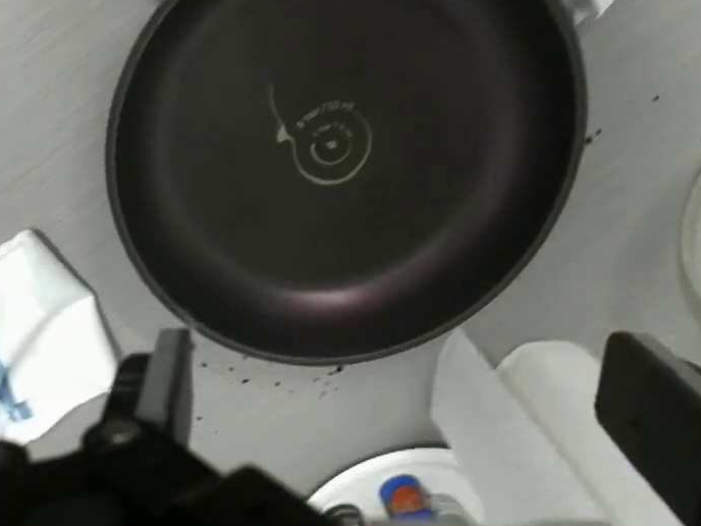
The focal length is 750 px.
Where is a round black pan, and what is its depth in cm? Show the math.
Position in the image: (348, 111)
Edges: (108, 138), (582, 131)
Apparent size = √((582 - 108)² + (138 - 131)²) = 474 px
Actual size ≈ 28.7 cm
Distance = focal length · actual size / apparent size = 750 · 28.7 / 474 = 45.4 cm
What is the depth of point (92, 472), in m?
0.110
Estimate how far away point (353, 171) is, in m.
0.515
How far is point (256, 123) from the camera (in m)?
0.495
